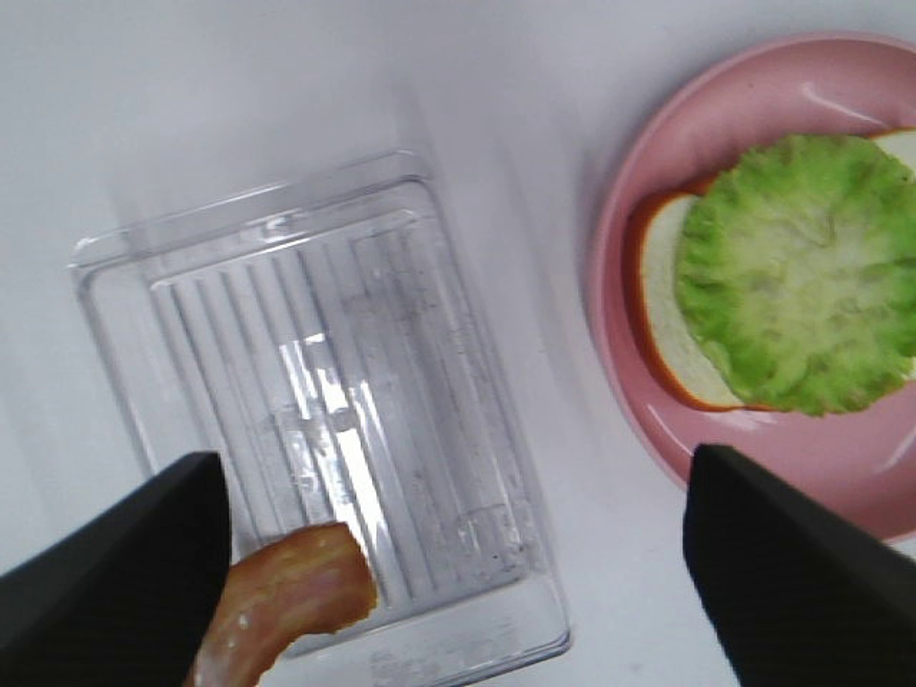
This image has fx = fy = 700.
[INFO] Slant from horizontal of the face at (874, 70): 57°
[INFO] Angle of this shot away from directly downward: 7°
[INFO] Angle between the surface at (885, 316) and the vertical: 85°
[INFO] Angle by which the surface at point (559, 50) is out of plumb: 90°
